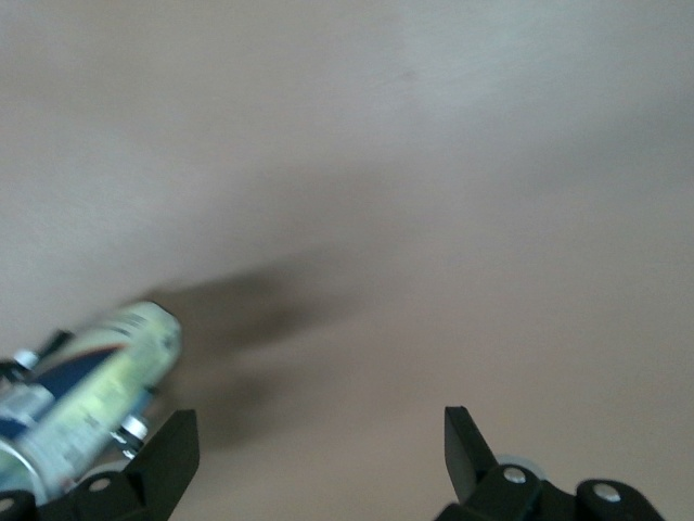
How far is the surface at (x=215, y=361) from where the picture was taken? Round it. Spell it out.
forty-five centimetres

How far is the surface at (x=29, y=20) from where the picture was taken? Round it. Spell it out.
thirty-six centimetres

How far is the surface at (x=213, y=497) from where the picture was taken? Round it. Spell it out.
fifty-one centimetres

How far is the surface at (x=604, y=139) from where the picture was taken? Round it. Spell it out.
thirty-seven centimetres

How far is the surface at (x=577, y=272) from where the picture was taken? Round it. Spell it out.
forty-one centimetres

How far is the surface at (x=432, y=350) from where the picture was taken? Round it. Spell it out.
forty-four centimetres

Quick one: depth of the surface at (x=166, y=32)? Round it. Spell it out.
thirty-six centimetres

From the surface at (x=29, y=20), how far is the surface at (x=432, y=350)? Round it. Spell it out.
forty-seven centimetres

